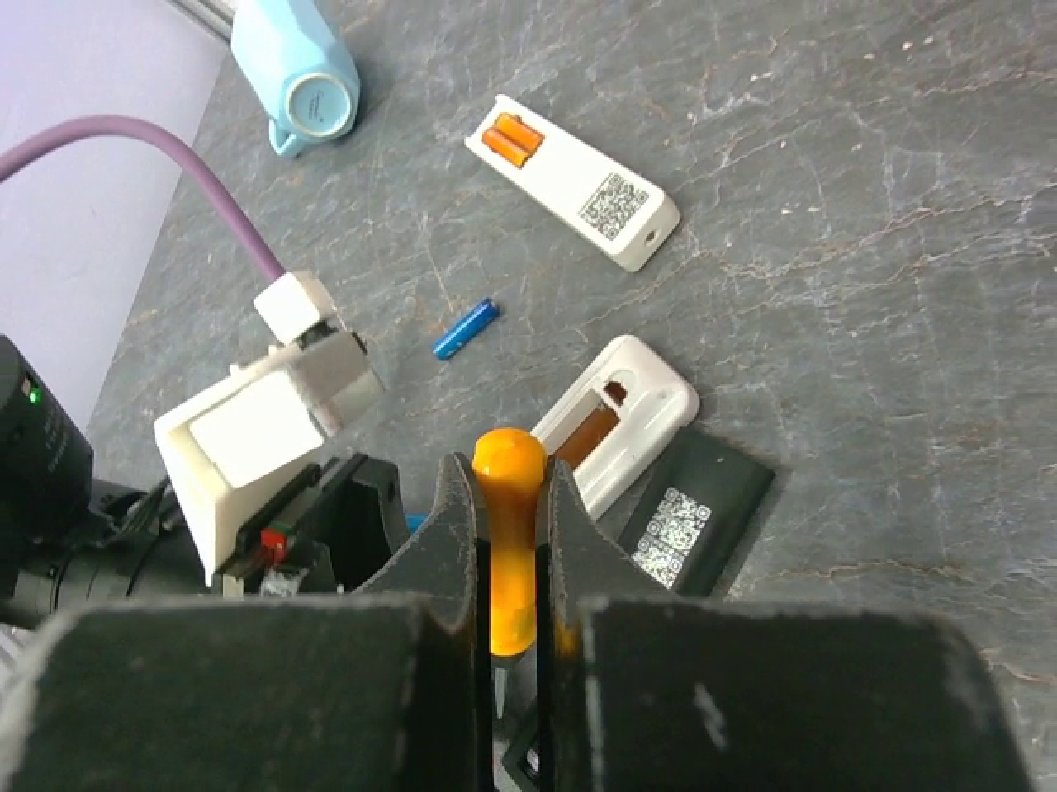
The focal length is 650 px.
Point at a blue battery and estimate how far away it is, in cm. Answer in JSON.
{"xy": [479, 317], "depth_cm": 33.6}
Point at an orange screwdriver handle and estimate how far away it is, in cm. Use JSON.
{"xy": [507, 454], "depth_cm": 12.6}
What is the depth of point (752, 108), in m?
0.284
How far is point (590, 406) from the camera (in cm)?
26.7
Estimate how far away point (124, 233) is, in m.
0.714
